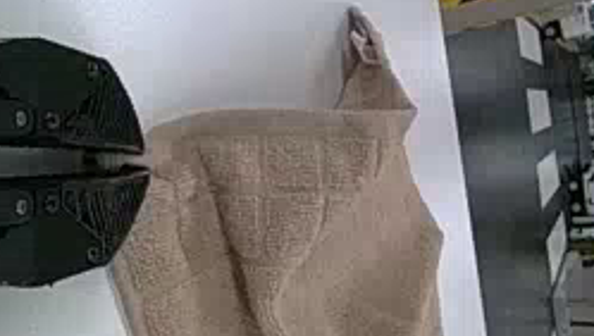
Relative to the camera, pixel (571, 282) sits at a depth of six hundred ninety-five centimetres.
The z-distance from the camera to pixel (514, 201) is four hundred eighty-eight centimetres.
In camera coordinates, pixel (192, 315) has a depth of twenty-five centimetres.
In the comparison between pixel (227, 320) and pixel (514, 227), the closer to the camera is pixel (227, 320).
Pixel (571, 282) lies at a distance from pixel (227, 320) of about seven hundred eighty-four centimetres.
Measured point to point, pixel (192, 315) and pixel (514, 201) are five hundred eleven centimetres apart.
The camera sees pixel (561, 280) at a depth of six hundred forty-six centimetres.
